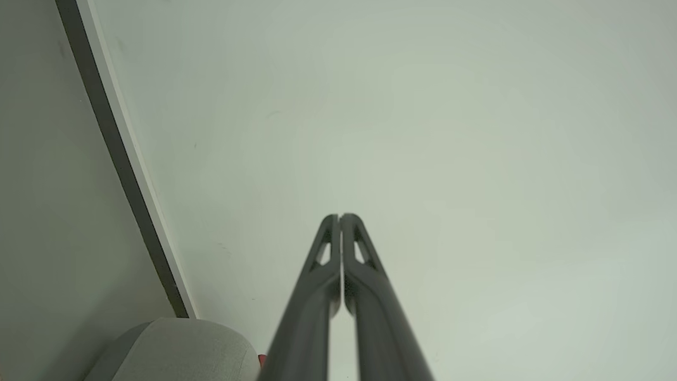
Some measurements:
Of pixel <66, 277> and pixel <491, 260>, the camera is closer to pixel <66, 277>.
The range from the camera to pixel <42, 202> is 20.0 inches.
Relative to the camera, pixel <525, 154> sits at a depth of 26.1 inches.
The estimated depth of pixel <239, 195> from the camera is 28.4 inches.
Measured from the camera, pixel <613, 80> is 22.9 inches away.
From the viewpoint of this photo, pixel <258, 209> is 29.1 inches away.
